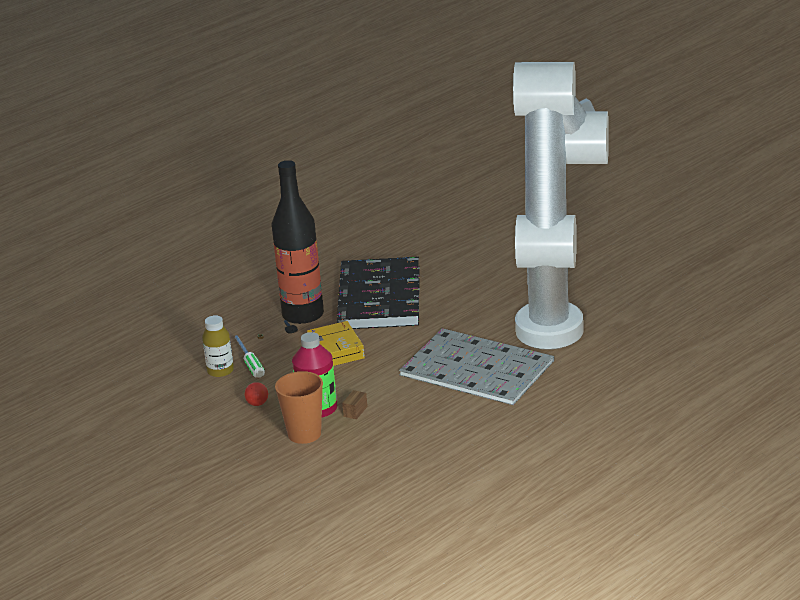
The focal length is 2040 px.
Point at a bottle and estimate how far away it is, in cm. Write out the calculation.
Position in the image: (296, 252)
Edges: (274, 244), (316, 239)
Span in the image = sqrt((316 - 274)**2 + (244 - 239)**2) = 42 px
Real span ~ 7.4 cm
Depth = focal length * real span / span in the image = 2040 * 7.4 / 42 = 359.4 cm
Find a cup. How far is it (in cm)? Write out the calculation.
Position in the image: (301, 405)
Edges: (299, 372), (299, 442)
Span in the image = 442 - 372 = 70 px
Real span ~ 11.4 cm
Depth = focal length * real span / span in the image = 2040 * 11.4 / 70 = 332.2 cm
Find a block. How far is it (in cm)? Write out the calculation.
Position in the image: (354, 404)
Edges: (344, 416), (364, 392)
Span in the image = sqrt((364 - 344)**2 + (416 - 392)**2) = 31 px
Real span ~ 5.2 cm
Depth = focal length * real span / span in the image = 2040 * 5.2 / 31 = 342.2 cm
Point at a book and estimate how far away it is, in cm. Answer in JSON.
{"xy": [477, 366], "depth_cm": 347.0}
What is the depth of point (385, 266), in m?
3.76
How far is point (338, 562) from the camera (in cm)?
305.0
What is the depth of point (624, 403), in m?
3.36
